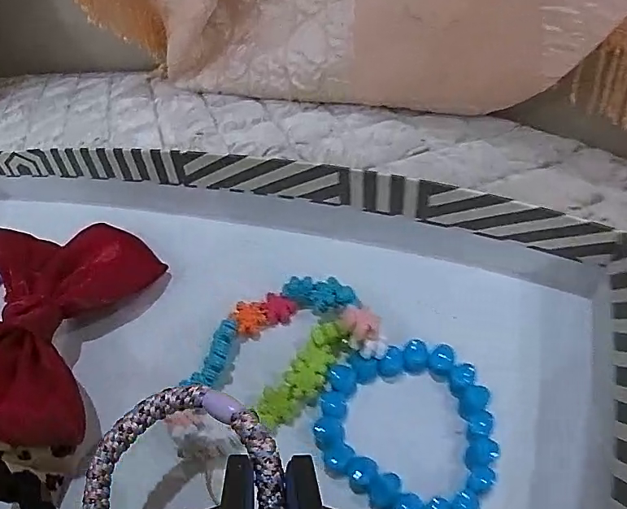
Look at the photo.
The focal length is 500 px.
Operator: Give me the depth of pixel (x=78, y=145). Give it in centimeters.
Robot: around 28.8 cm
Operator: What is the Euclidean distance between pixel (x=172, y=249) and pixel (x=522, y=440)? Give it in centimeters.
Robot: around 15.9 cm
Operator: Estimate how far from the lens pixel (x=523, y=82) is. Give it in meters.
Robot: around 0.224 m
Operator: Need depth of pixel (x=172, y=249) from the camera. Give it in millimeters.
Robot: around 213 mm
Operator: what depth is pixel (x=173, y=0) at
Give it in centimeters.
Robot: around 27.8 cm
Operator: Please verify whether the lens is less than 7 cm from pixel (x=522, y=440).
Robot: no
